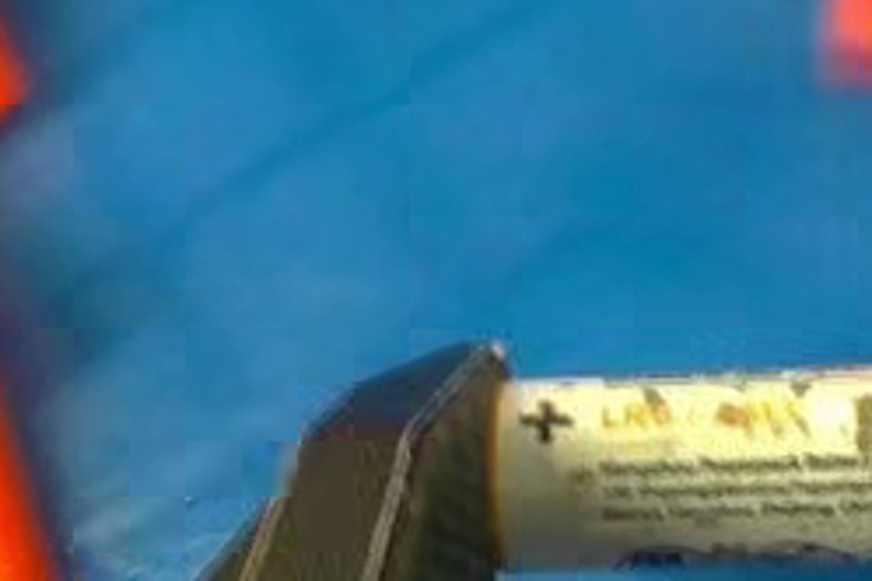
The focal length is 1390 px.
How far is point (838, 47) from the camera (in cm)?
15.0
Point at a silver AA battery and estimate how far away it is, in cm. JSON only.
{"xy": [849, 460], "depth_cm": 9.4}
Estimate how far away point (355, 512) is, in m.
0.076
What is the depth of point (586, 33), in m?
0.158
